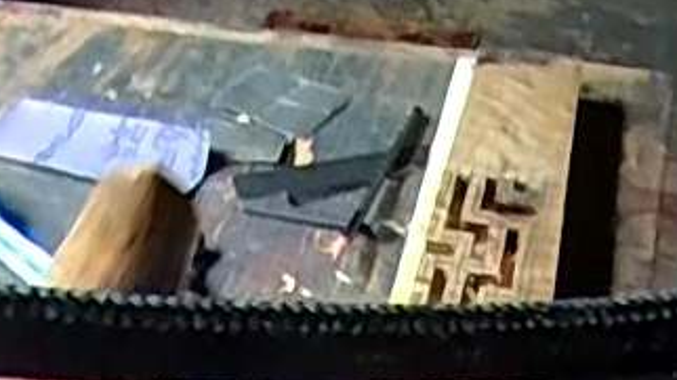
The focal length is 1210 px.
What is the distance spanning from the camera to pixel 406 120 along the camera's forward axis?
77.1 cm

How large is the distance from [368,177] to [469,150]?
0.067 meters

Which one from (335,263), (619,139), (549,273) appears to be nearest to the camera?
(549,273)

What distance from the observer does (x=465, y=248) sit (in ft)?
2.065

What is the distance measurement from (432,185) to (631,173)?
0.135 m

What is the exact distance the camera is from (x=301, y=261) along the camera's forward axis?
677mm

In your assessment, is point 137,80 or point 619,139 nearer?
point 619,139

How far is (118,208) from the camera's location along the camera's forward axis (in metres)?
0.272

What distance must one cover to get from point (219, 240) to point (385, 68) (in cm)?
19.3

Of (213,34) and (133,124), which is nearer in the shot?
(133,124)

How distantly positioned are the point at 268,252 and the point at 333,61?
0.199 metres

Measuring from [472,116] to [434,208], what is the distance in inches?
3.67

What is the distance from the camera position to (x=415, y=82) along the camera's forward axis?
81.3cm

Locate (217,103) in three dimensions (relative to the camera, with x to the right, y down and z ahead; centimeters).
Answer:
(-7.9, -5.7, 81.0)

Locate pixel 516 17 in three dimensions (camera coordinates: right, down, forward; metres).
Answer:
(0.271, -0.264, 1.840)

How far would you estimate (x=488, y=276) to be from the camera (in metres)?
0.611

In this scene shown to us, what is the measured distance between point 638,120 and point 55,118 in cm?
37.4

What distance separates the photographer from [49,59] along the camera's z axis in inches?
33.76

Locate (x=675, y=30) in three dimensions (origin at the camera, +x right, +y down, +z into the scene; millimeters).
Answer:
(510, -242, 1804)

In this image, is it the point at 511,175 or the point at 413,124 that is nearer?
the point at 511,175

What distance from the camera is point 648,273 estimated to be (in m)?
0.660

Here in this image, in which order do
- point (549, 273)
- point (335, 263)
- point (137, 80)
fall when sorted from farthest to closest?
1. point (137, 80)
2. point (335, 263)
3. point (549, 273)

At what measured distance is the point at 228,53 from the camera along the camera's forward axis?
85.7 cm
